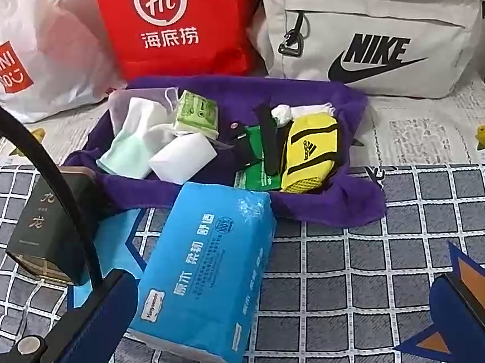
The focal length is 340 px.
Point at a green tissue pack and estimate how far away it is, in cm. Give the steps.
Position in the image: (197, 112)
Opposite edges: (179, 106), (218, 121)
Size in pixels = √((218 - 179)² + (121 - 106)²) = 42 px
Real size ≈ 5.3 cm
Depth = focal length · real size / size in pixels = 340 · 5.3 / 42 = 42.9 cm
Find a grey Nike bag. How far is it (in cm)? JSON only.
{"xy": [373, 25], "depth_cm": 42.4}
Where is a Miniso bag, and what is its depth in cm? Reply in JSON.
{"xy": [22, 30], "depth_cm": 36.1}
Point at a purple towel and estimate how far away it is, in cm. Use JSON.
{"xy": [350, 206], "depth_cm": 33.8}
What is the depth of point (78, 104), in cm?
50.0
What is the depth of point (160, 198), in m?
0.358
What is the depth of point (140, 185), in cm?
35.1
